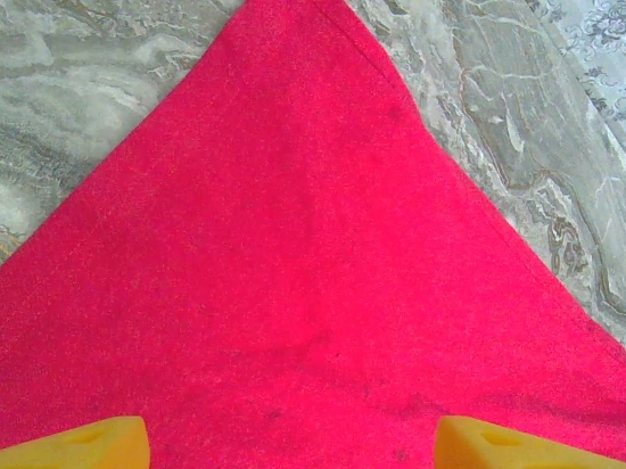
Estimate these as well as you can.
What distance along the pointing axis separates the jaws from the flat cloth at (x=290, y=263)? In cm, please. Number only.
Answer: 12.4
